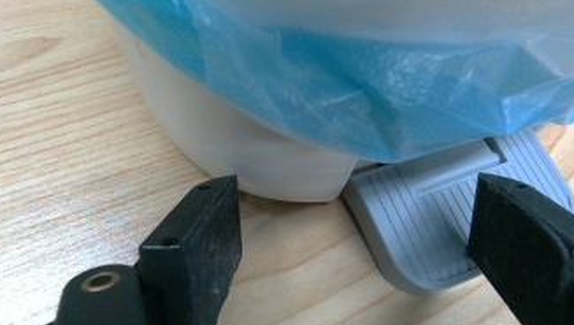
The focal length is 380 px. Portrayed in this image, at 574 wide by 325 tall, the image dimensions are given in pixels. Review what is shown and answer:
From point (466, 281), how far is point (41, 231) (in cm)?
11.9

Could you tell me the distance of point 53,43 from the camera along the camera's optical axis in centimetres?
14.4

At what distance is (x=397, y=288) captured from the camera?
0.104m

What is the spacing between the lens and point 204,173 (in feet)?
0.395

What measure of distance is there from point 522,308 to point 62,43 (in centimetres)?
16.3

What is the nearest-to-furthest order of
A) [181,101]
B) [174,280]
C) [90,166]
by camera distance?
[174,280]
[181,101]
[90,166]

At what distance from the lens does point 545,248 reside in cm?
6.3

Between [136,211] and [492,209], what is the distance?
0.306 feet

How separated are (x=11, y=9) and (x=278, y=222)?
129 millimetres

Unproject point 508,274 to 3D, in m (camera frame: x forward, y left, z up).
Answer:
(0.074, -0.046, -0.023)

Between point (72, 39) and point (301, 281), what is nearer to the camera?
point (301, 281)

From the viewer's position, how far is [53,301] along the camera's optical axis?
0.096 m

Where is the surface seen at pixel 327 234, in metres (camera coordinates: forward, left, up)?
(0.112, -0.012, -0.021)

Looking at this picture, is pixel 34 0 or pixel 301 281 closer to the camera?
pixel 301 281

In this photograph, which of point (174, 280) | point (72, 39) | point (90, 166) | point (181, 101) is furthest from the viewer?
point (72, 39)

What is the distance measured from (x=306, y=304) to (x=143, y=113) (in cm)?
8.1

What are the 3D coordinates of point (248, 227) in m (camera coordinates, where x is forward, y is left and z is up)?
(0.111, 0.011, -0.019)

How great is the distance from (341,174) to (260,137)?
0.025m

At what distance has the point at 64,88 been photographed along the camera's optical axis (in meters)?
0.133

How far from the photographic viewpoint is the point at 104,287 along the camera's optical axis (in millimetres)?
61

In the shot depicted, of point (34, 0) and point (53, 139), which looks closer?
point (53, 139)

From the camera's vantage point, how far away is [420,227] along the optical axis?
4.11 inches

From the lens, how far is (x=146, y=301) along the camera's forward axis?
0.204ft
